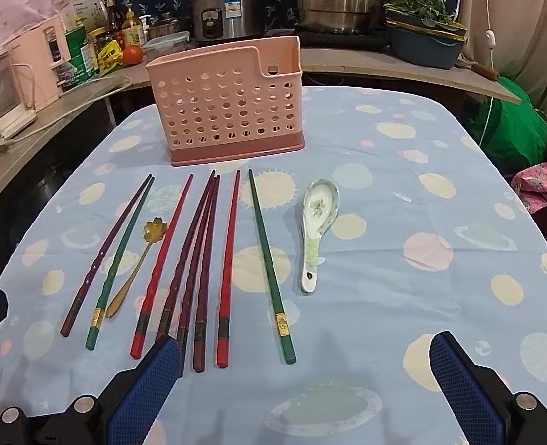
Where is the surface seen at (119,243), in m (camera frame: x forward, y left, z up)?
(0.306, 0.169, -0.019)

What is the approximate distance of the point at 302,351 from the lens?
0.666 feet

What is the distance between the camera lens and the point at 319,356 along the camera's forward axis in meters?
0.199

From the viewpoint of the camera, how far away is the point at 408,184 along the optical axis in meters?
0.330

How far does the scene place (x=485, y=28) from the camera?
0.769m

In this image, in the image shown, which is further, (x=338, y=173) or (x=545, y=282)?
(x=338, y=173)

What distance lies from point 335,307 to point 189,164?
280 mm

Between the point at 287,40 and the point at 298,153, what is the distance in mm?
156

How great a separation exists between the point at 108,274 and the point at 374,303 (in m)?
0.250

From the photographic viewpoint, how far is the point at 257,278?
25.7 cm

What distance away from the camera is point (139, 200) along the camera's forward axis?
35.8 cm

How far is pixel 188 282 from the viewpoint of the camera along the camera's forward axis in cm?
25.5

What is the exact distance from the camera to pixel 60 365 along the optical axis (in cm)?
20.2

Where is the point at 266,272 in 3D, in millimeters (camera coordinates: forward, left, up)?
(257, 6, -42)

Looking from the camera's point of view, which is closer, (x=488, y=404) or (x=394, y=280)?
(x=488, y=404)

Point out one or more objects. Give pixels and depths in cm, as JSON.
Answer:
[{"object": "white ceramic spoon", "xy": [317, 227], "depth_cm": 28.9}, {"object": "pink perforated utensil holder", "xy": [230, 110], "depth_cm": 35.8}, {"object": "gold flower-shaped spoon", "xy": [138, 262], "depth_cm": 28.3}]

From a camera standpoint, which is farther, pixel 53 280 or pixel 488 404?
pixel 53 280

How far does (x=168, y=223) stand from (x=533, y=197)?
1.000 metres
